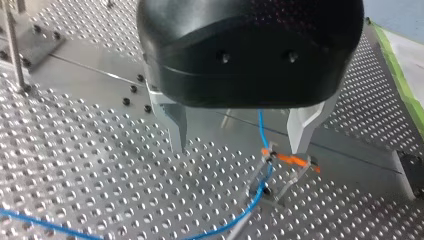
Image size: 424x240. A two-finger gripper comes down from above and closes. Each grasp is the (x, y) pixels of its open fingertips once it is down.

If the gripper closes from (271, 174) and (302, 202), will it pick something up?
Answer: Yes

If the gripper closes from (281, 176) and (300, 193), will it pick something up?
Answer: Yes

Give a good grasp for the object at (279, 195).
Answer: [[278, 181], [294, 195]]

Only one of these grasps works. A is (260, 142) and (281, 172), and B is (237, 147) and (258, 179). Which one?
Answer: A

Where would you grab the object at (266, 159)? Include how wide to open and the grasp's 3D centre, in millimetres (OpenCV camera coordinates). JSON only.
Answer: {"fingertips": [[264, 141], [277, 174]], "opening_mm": 57, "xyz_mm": [79, 43, 426]}

